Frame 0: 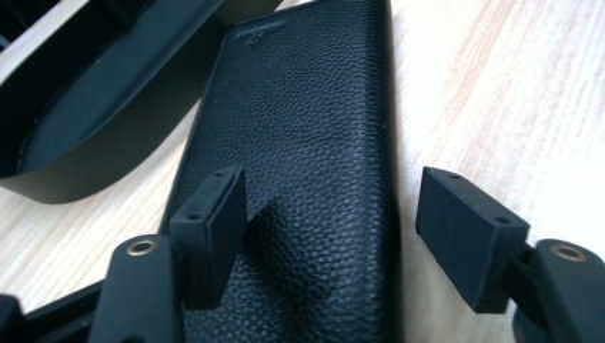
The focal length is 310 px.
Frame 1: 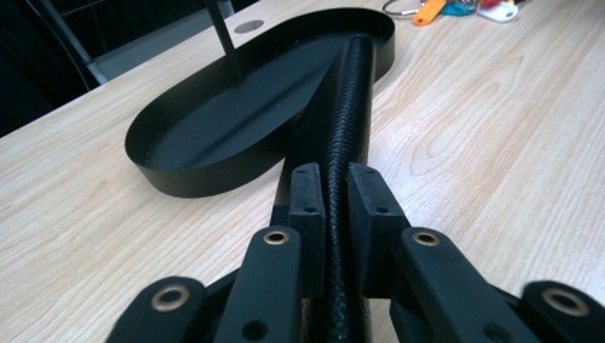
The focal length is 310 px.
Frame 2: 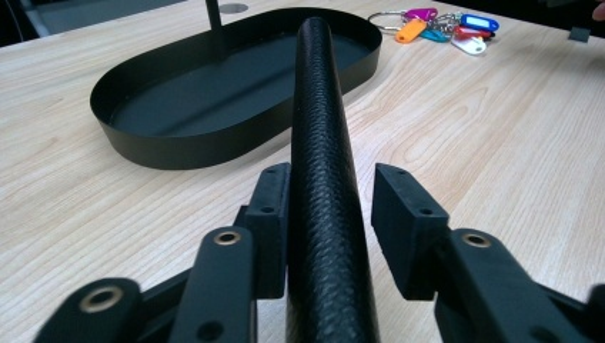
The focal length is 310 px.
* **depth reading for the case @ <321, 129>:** 12.4 cm
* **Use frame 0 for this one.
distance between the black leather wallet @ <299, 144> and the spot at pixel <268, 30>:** 8.9 cm
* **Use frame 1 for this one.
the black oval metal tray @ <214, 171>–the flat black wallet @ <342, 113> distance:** 11.1 cm
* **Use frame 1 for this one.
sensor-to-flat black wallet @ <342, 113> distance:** 15.8 cm
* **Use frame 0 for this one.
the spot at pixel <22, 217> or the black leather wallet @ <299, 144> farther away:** the spot at pixel <22, 217>
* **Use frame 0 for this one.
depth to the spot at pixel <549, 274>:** 5.4 cm
